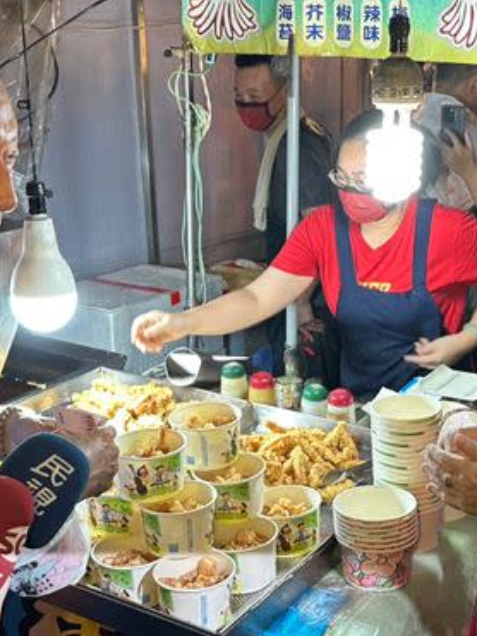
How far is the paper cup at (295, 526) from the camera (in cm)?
225.6
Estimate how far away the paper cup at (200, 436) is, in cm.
242.8
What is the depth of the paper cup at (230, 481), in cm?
225.0
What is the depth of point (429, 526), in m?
2.35
